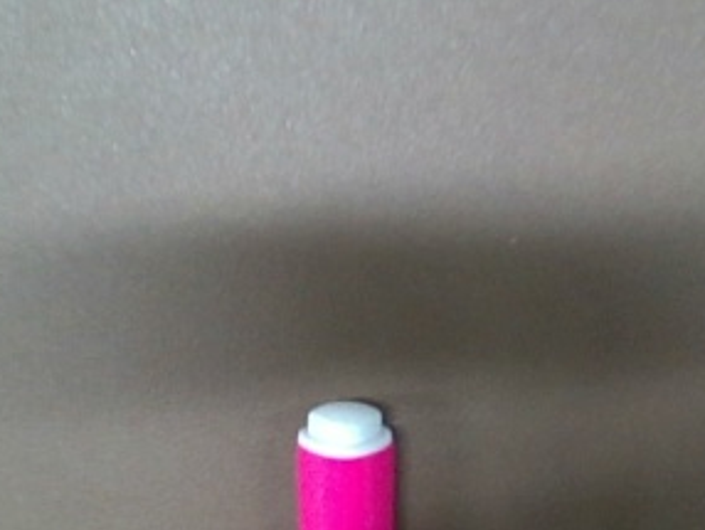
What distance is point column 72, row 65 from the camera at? About 15 centimetres.
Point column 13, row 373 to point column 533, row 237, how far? About 9 centimetres.
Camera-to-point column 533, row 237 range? About 15 centimetres.
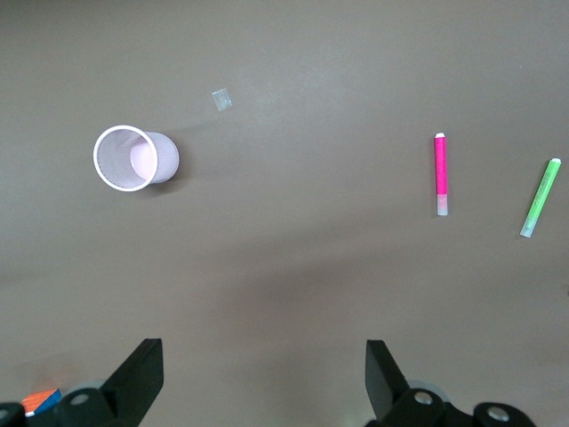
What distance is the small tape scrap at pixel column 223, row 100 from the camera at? About 54 centimetres.
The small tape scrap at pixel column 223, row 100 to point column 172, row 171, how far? About 14 centimetres.
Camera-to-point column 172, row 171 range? About 55 centimetres.
